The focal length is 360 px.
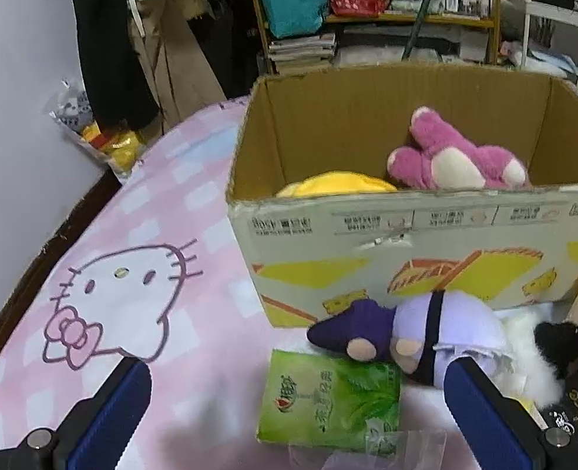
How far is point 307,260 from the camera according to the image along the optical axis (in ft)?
0.567

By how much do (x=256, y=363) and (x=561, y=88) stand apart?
1.003 ft

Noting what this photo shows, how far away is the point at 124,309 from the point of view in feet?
0.886

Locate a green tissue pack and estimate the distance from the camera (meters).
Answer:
(333, 407), 0.168 meters

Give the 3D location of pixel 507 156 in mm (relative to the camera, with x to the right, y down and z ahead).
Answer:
(149, -56, 213)

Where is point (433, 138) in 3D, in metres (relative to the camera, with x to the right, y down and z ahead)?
(0.104, -0.071, 0.243)

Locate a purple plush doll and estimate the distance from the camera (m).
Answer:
(412, 339), 0.153 m

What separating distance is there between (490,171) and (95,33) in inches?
38.73

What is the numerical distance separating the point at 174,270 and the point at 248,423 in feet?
0.468

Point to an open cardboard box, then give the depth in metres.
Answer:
(439, 251), 0.164 metres

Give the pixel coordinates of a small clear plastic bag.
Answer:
(383, 466)

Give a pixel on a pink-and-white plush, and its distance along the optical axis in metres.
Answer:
[456,160], 0.234 metres

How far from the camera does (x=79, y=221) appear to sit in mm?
1081

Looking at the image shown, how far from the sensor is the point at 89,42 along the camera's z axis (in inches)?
30.40

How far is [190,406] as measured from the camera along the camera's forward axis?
0.664 ft

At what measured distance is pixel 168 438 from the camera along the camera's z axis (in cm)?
18.8

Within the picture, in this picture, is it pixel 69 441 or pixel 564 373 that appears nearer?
pixel 69 441

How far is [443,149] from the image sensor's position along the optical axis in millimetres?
241

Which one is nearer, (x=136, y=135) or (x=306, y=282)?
(x=306, y=282)

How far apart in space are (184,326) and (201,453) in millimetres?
93

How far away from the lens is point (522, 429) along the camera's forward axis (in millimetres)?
62

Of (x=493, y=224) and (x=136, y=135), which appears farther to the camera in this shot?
(x=136, y=135)

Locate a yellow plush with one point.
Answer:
[333,183]
